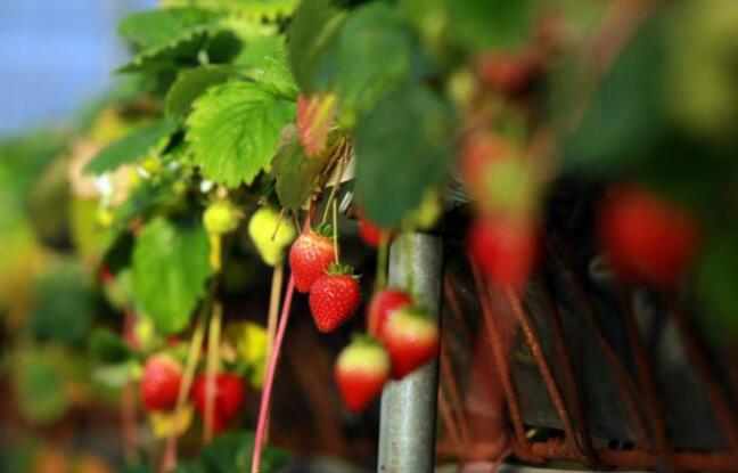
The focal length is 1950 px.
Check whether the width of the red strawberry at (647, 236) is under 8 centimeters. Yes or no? yes
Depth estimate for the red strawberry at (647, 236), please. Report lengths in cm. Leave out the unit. 72.8
